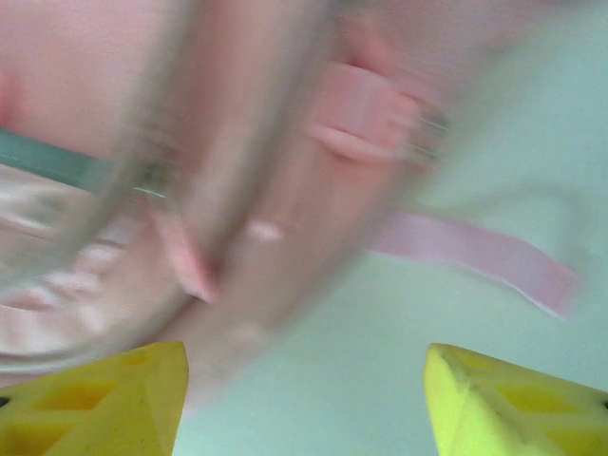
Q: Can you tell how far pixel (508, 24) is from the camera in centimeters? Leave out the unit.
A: 20.9
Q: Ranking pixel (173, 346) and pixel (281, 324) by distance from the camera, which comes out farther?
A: pixel (281, 324)
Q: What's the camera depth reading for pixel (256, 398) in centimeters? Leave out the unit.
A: 20.0
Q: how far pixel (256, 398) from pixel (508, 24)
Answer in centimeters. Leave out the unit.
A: 25.2
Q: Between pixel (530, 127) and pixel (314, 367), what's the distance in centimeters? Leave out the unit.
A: 17.4
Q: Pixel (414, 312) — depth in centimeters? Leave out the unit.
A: 19.6
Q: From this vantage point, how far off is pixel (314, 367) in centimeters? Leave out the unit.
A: 19.9
